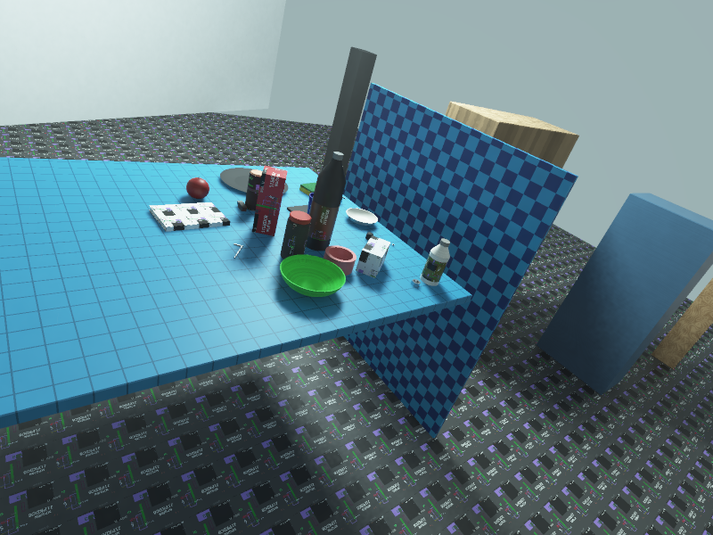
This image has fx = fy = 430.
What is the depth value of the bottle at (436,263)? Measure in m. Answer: 1.35m
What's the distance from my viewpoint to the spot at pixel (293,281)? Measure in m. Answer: 1.19m
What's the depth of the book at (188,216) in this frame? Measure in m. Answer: 1.32m
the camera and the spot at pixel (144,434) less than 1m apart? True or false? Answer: False
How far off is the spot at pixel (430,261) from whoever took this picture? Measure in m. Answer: 1.36m
